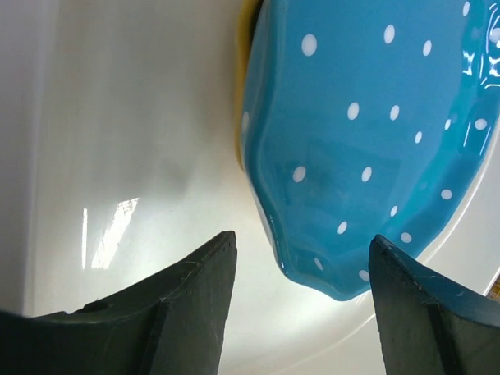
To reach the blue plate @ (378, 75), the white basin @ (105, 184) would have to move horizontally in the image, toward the right.
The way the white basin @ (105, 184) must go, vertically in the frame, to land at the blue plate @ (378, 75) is up.
